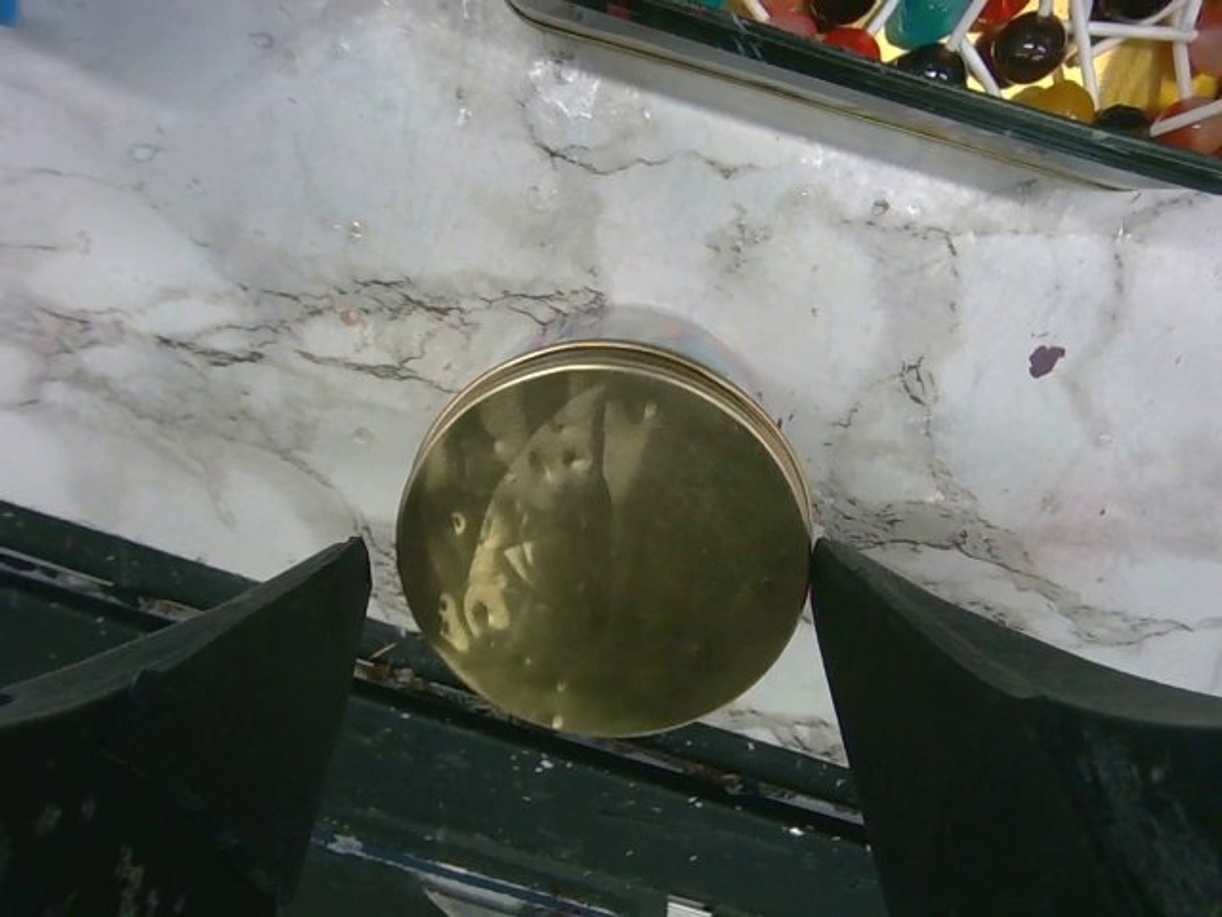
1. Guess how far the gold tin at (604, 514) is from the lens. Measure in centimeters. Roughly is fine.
14 cm
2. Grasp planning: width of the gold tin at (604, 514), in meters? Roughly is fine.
0.08 m
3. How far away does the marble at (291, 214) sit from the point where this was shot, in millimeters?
194 mm
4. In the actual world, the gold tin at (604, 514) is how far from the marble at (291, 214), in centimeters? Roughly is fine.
12 cm
